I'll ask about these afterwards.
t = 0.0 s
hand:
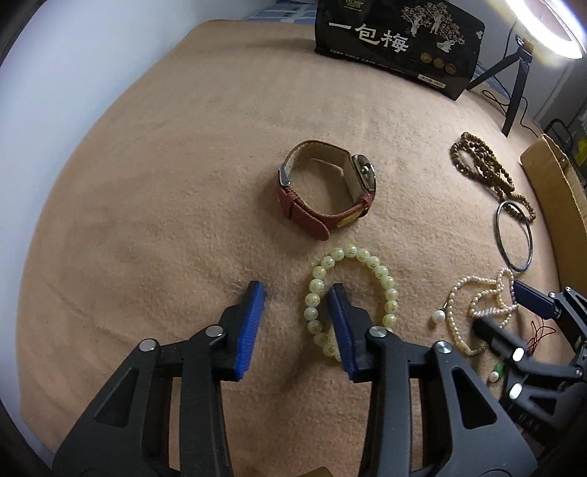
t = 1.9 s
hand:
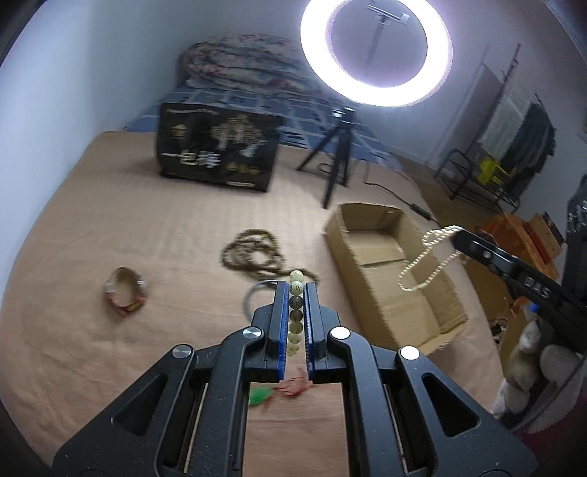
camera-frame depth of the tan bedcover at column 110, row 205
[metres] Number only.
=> 0.297
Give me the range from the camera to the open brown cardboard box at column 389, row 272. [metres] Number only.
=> 0.365
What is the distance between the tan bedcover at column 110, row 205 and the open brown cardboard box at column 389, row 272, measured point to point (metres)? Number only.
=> 0.506
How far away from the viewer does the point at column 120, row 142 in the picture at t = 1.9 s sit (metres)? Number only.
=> 0.409
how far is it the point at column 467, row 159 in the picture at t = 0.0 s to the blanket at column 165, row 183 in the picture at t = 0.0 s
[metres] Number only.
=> 0.274
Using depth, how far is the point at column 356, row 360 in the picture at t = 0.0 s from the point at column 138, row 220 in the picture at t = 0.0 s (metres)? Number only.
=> 0.150
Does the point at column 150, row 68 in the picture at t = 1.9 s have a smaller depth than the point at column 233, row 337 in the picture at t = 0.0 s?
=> No
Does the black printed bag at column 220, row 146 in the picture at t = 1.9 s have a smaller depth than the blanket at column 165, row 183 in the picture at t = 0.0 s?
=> No
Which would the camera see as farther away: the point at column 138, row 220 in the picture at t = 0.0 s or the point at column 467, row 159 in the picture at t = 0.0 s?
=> point at column 467, row 159 in the picture at t = 0.0 s
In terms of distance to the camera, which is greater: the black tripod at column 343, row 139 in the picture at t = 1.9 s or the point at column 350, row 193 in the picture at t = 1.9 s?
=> point at column 350, row 193 in the picture at t = 1.9 s
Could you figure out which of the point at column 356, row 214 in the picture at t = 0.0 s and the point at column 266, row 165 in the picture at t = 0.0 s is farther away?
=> point at column 266, row 165 in the picture at t = 0.0 s
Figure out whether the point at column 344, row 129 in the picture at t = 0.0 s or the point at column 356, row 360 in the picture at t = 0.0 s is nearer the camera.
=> point at column 356, row 360 in the picture at t = 0.0 s
